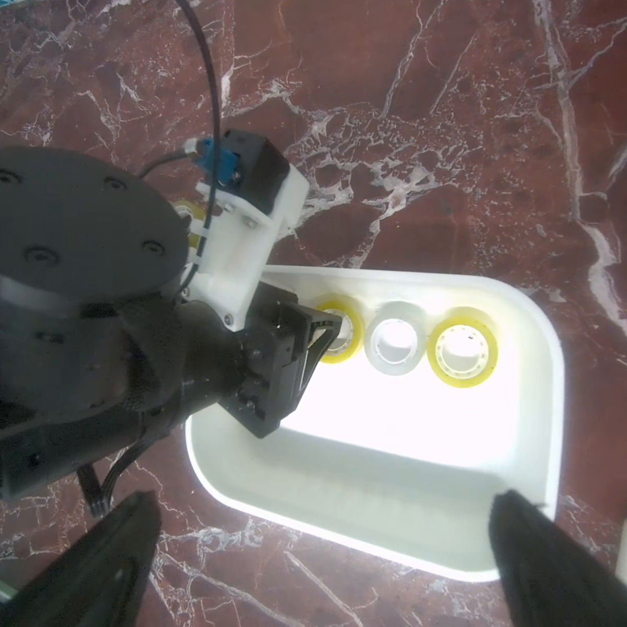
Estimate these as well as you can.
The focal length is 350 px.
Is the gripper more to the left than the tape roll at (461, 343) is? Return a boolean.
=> true
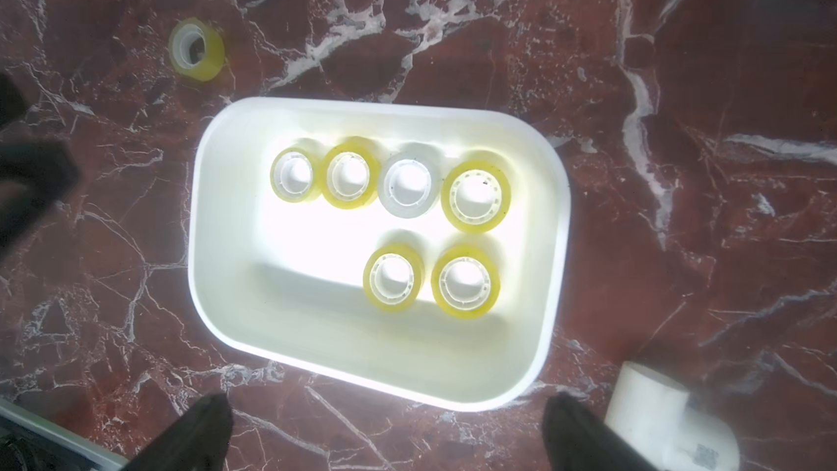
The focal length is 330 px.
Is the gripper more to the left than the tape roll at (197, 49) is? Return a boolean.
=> false
